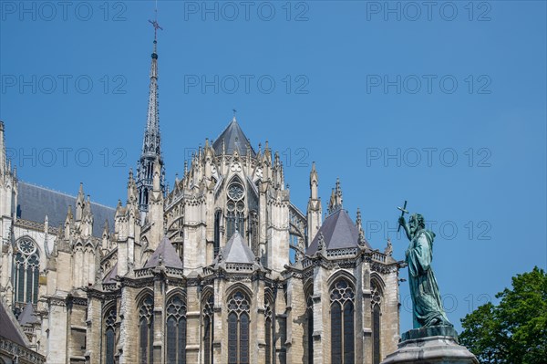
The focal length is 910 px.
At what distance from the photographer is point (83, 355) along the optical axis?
5853 cm

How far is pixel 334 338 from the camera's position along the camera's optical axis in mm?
50250

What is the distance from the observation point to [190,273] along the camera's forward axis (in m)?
55.0

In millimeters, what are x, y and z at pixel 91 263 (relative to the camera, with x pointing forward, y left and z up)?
(61906, 12441, -5550)

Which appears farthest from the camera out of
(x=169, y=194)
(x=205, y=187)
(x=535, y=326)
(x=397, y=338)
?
(x=169, y=194)

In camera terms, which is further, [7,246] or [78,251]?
[7,246]

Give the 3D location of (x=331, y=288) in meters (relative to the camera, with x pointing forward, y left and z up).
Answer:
(51.22, -3.28, -6.04)

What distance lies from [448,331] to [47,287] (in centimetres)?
4545

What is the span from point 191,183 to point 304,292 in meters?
12.5

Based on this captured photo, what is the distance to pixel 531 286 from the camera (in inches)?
1710

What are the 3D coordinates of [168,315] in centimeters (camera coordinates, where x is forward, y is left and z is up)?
(5372, 625, -790)

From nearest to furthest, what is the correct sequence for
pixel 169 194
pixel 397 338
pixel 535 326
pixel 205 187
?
pixel 535 326 < pixel 397 338 < pixel 205 187 < pixel 169 194

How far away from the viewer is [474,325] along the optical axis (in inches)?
1783

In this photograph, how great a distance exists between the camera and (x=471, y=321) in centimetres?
4531

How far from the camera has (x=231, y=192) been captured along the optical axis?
63.4m

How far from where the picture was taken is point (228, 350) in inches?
2031

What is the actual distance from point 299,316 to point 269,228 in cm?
728

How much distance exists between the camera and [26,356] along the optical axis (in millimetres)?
46750

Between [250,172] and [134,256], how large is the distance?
36.1 feet

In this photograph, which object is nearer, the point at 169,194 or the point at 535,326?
the point at 535,326

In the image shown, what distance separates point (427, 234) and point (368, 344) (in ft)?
86.1

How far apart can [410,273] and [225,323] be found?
3010 centimetres

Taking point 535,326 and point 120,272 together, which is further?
point 120,272
